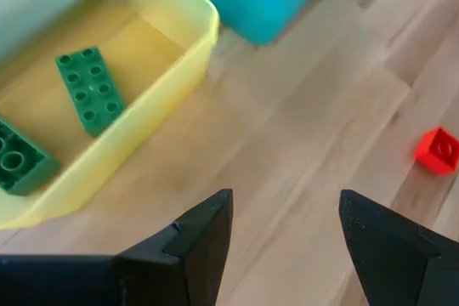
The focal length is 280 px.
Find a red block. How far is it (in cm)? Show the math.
Location: (439, 151)
Edges: (427, 169), (451, 136)
Size in the image = √((451 − 427)² + (169 − 136)²) = 41 px
Actual size ≈ 3.8 cm
Depth = focal length × actual size / size in the image = 280 × 3.8 / 41 = 26.0 cm
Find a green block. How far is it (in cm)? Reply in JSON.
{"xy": [97, 99], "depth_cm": 20.1}
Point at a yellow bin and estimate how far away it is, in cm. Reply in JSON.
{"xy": [154, 35], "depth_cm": 24.4}
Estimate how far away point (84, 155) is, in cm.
14.7
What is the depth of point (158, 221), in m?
0.208
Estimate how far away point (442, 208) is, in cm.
25.7
